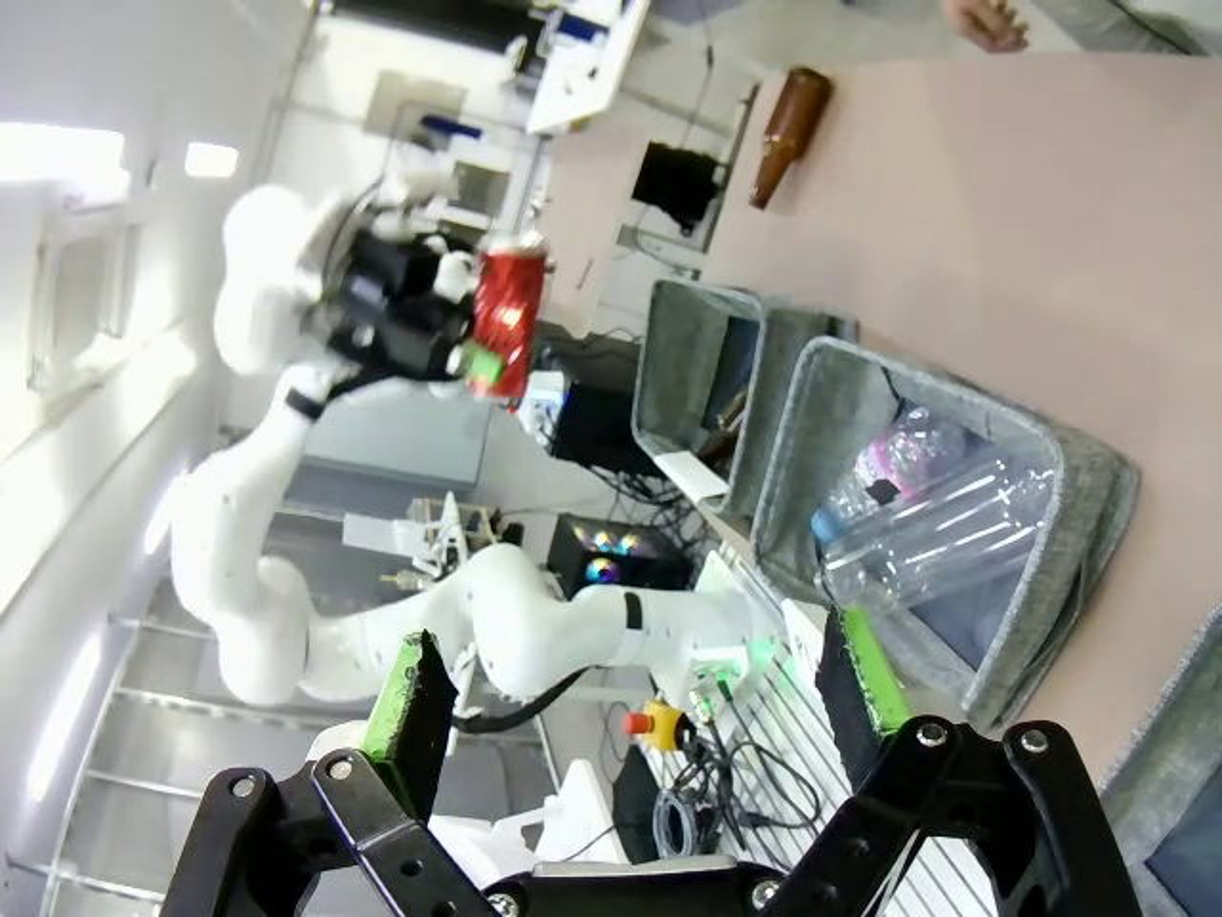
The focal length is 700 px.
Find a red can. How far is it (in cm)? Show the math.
Pixel: (506, 316)
Opposite edges: (494, 395), (517, 235)
Apparent size = sqrt((517 - 494)^2 + (395 - 235)^2) = 162 px
Real size: about 13.1 cm
Distance = focal length * real size / apparent size = 700 * 13.1 / 162 = 56.6 cm
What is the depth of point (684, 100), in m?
2.887
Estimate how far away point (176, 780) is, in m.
2.643
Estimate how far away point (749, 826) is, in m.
0.873
